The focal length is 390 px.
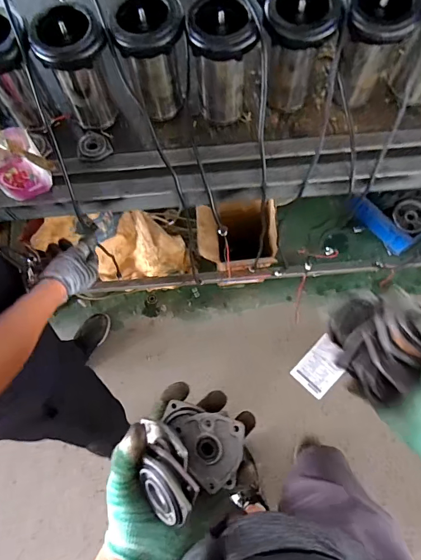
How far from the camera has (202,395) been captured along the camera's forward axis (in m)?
1.39

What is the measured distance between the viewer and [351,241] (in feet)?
5.00

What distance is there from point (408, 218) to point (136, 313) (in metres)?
1.03

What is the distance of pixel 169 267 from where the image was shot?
1.35m

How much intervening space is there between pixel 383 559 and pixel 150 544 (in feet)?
1.10

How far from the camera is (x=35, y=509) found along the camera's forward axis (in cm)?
126.5

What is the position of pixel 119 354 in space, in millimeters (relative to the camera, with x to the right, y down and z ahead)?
(-334, 277, 1412)

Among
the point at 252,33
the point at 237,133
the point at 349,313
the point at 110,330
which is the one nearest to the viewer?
the point at 349,313

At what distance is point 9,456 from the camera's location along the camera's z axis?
1325 millimetres

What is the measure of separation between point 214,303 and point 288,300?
0.28m

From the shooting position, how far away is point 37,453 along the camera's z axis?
134.1 centimetres

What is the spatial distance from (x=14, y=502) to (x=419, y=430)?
54.26 inches

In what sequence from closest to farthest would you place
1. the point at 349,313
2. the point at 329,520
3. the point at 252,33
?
the point at 349,313 → the point at 329,520 → the point at 252,33

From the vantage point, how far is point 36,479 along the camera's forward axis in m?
1.31

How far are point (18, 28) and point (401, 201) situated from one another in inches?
50.27

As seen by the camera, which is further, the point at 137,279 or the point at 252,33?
the point at 137,279

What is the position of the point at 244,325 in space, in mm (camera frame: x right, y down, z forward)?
(125, 173, 1452)

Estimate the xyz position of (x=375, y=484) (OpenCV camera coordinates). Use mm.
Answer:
(535, 668, 1242)

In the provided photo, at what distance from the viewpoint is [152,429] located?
1.208 ft

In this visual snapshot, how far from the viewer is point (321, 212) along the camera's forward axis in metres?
1.50

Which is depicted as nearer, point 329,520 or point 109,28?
point 329,520

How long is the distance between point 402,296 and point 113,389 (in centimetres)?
117.0
